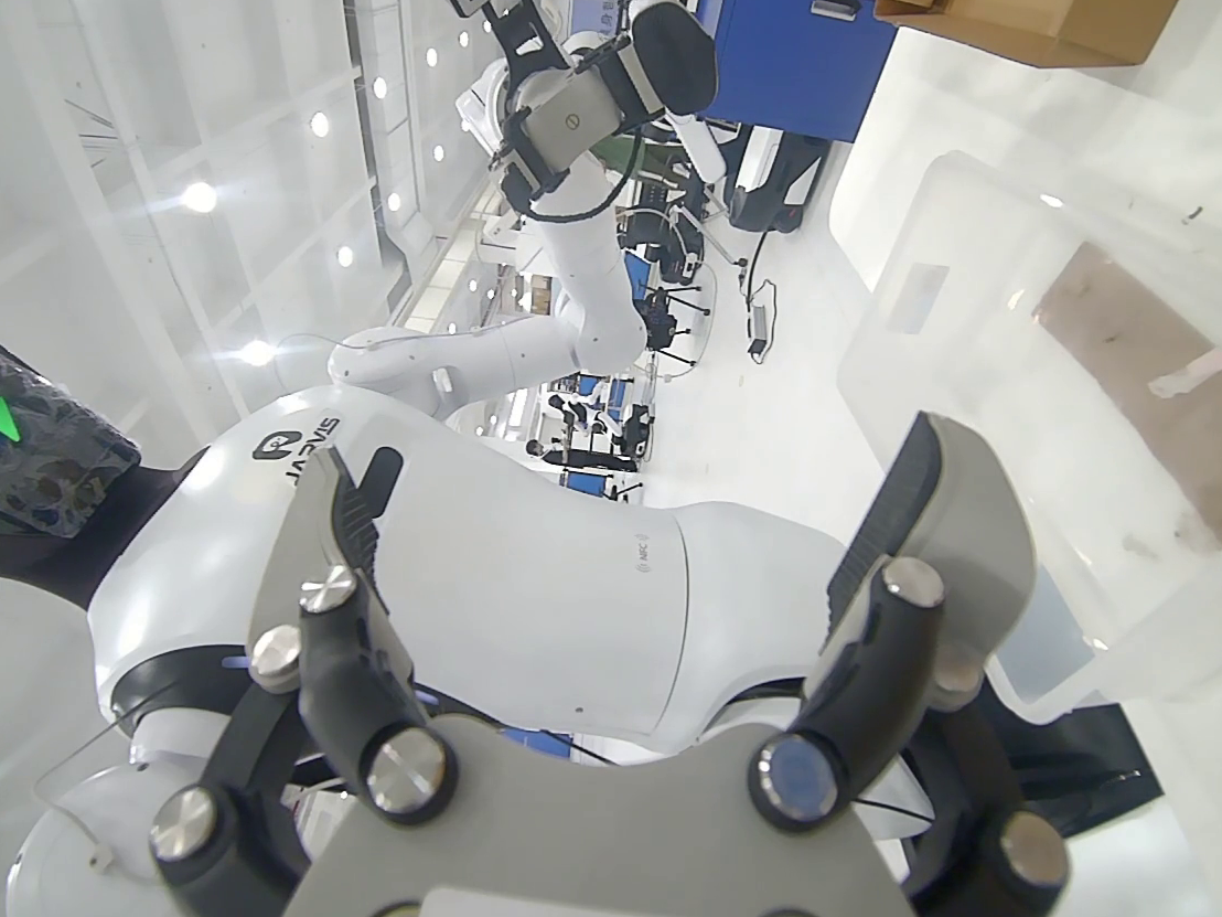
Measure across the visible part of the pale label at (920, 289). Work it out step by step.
Actual span ≈ 5.9 cm
Endpoints: (901, 332), (931, 265)
Span in pixels = √((931 − 901)² + (332 − 265)²) = 73 px
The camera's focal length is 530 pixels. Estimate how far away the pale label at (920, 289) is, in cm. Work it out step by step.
Depth = focal length × actual span / span in pixels = 530 × 5.9 / 73 = 42.8 cm
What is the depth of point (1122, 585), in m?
0.291
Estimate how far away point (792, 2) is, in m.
1.120
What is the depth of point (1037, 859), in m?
0.060
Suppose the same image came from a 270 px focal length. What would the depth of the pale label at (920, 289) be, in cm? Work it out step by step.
Depth = focal length × actual span / span in pixels = 270 × 5.9 / 73 = 21.8 cm
